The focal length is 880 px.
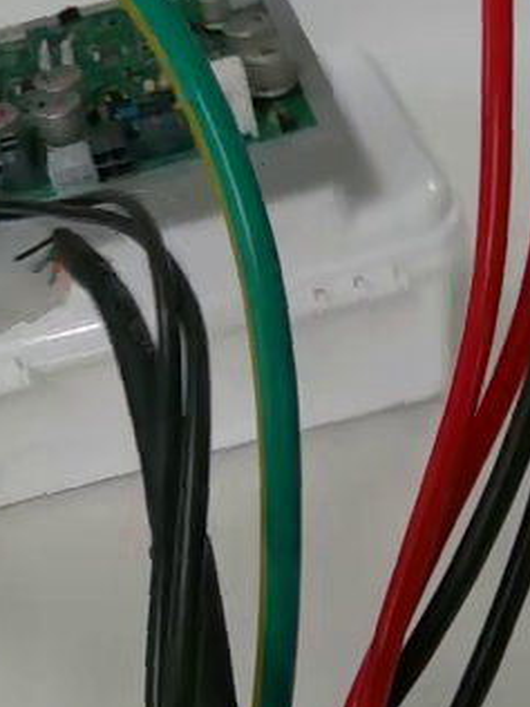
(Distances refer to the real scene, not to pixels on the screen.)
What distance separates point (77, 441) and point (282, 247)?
0.421ft

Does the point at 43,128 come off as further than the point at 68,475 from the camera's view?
No

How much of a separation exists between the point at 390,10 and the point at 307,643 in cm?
51.3

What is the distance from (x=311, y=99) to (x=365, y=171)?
34mm

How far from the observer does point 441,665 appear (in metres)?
0.315

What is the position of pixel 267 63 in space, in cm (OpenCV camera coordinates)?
(0.1, -10.3, 32.1)

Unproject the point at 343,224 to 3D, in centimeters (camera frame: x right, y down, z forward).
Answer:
(2.8, -4.6, 32.1)

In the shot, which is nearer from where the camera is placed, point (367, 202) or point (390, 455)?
point (367, 202)

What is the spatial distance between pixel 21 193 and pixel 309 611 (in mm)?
191

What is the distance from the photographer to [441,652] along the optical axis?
31.9 centimetres

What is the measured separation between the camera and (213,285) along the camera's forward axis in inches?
12.59

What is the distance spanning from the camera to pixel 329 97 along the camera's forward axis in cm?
32.0

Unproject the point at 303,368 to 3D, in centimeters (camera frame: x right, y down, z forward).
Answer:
(1.6, 0.7, 36.9)

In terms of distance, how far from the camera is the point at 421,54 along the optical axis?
0.626 m

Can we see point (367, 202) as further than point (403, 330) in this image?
No

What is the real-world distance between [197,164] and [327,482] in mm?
154

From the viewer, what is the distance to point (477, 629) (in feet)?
1.051

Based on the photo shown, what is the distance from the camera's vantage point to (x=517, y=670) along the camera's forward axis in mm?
308

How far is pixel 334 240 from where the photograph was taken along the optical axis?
0.320 metres

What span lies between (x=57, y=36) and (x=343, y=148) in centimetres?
16.0

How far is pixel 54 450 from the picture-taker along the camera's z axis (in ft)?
1.240
